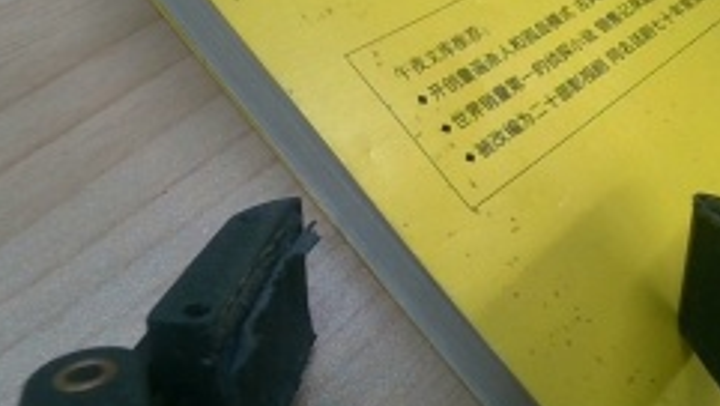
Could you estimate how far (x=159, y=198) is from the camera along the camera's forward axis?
0.116m

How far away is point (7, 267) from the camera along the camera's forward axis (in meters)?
0.108

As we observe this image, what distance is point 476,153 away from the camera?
0.306 ft

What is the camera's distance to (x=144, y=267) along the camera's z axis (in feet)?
0.363

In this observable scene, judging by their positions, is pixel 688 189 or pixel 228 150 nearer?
pixel 688 189

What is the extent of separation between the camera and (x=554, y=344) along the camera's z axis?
0.084m

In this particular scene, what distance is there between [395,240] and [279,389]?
0.024m

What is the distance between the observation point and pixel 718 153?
0.335 feet

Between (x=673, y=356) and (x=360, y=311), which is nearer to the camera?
(x=673, y=356)

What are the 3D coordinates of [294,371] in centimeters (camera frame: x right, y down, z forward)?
(-0.8, 2.2, 8.6)

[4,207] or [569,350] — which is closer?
[569,350]

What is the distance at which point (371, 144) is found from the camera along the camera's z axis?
0.299ft

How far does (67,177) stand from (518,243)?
0.077 metres

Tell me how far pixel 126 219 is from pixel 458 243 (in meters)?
0.059

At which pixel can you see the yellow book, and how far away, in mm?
(572, 100), 100 mm

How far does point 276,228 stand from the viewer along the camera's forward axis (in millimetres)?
83

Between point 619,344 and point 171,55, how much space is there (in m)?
0.096

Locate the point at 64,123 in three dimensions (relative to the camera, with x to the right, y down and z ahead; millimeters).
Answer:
(-52, -14, 119)
